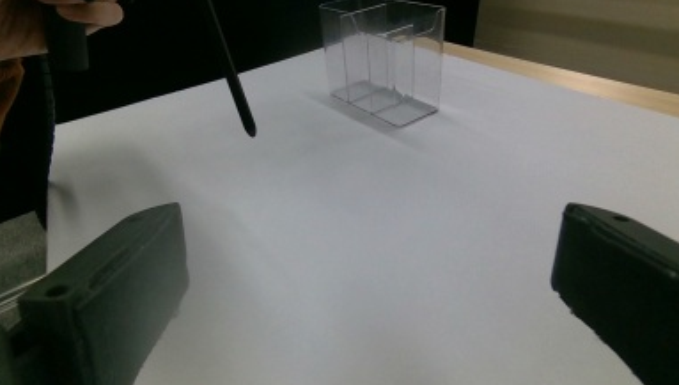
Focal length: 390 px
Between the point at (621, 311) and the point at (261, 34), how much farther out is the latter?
81.0 centimetres.
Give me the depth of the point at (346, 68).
40.7 centimetres.
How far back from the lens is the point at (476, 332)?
19.9 centimetres.
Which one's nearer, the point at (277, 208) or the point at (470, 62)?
The point at (277, 208).
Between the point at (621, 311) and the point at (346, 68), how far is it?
36.9 centimetres.
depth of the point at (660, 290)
6.6 centimetres.
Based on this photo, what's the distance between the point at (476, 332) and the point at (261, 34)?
85.0 centimetres.
